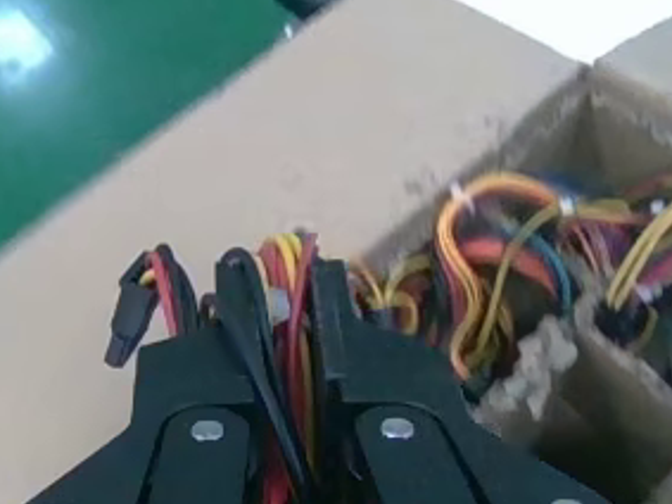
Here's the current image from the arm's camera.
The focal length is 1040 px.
The spot at 115,82 vs the spot at 592,388, which is nearer the lens? Reply in plain English. -> Comparing how far the spot at 115,82 and the spot at 592,388 are from the camera, the nearer is the spot at 592,388.
distance from camera to the spot at 414,60? Answer in mm. Reply in plain English. -> Relative to the camera, the spot at 414,60 sits at a depth of 547 millimetres.
is the camera less than 300 millimetres away from the spot at 205,217 -> No.
Distance of the spot at 661,120 relative to the spot at 433,141? Answer in mm. Reply in plain English. -> Taking depth into account, the spot at 433,141 and the spot at 661,120 are 112 millimetres apart.
Give me the depth of the spot at 661,120. Answer in mm. Reply in plain English. -> Seen from the camera, the spot at 661,120 lies at a depth of 529 millimetres.
distance from camera to the spot at 433,141? Answer in mm. Reply in plain English. -> As far as I can tell, the spot at 433,141 is 518 millimetres from the camera.
